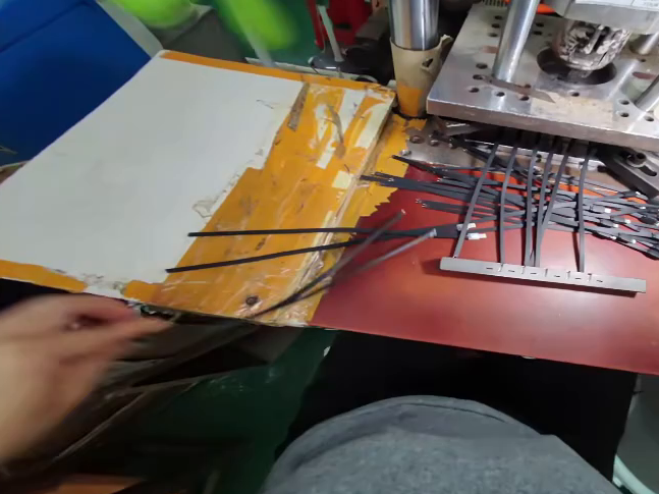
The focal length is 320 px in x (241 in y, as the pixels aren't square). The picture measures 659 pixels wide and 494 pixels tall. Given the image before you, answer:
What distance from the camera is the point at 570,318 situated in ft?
0.833

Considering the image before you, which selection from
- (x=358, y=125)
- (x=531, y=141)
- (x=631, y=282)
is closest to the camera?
(x=631, y=282)

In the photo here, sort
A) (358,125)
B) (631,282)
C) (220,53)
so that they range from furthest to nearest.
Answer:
(220,53) → (358,125) → (631,282)

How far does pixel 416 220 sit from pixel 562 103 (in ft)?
0.703

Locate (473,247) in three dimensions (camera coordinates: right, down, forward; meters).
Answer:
(0.144, 0.003, 0.312)

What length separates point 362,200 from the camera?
373 mm

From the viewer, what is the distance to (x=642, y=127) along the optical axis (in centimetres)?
20.6

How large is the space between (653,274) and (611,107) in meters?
0.238

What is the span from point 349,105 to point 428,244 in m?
0.271

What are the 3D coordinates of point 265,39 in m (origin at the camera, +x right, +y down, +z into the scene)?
(-0.142, -0.634, 0.813)

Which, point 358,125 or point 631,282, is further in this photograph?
point 358,125

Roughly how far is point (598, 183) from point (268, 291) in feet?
1.333

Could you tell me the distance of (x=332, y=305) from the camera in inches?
13.06

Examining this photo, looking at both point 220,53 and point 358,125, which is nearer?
point 358,125

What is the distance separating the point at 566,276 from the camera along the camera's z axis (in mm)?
256

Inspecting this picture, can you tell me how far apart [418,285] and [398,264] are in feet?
0.115

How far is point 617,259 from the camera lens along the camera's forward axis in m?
0.261

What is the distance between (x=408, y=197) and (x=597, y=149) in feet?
0.846

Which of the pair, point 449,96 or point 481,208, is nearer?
point 449,96

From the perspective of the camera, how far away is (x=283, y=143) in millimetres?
427

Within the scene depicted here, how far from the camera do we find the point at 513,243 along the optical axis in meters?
0.300

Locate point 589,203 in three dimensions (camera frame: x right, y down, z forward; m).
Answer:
(0.290, -0.066, 0.290)

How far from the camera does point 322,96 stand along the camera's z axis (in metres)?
0.441
